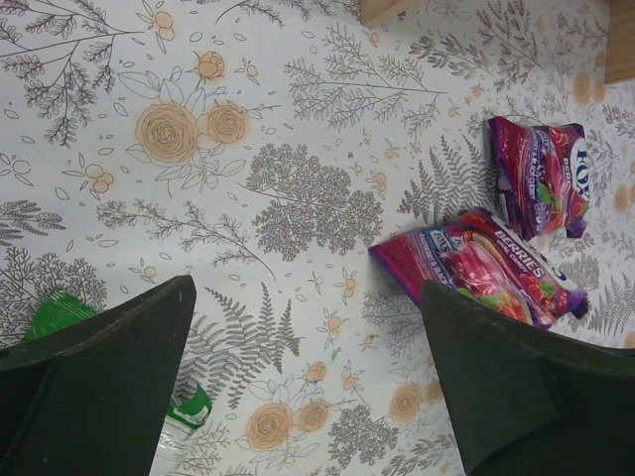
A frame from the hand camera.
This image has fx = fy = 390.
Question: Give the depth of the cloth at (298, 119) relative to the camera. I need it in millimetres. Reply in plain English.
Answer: Approximately 299 mm.

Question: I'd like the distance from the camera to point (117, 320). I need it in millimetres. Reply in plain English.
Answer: The depth is 97 mm.

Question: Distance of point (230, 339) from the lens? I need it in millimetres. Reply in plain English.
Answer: The camera is 291 mm from point (230, 339).

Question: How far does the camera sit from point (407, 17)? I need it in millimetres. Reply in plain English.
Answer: Somewhere near 338 mm.

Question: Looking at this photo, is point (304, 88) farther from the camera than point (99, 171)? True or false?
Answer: true

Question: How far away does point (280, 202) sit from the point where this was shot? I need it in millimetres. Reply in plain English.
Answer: That's 299 mm.

